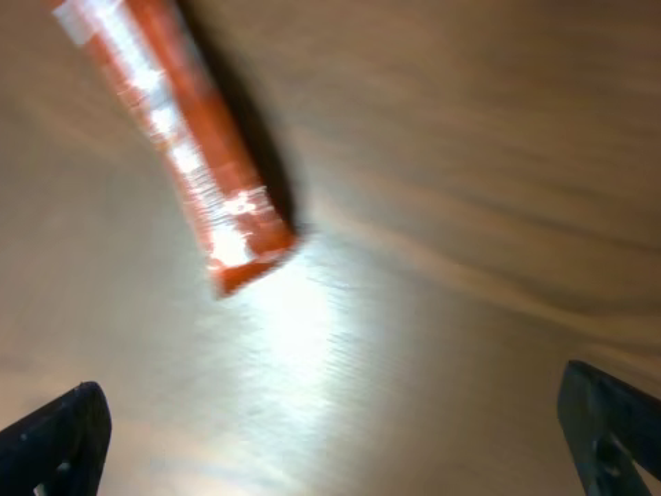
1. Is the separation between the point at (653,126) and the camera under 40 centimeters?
Yes.
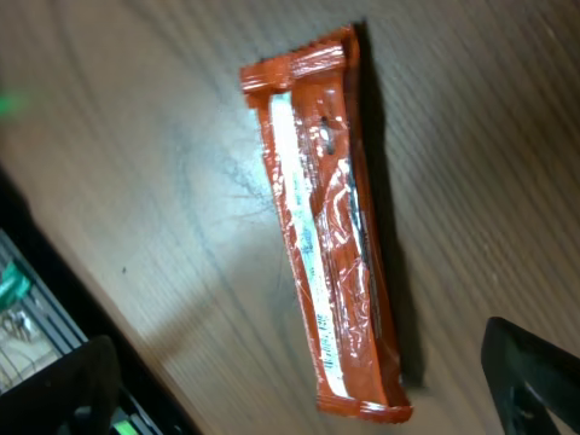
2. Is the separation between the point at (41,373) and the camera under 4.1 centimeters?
No.
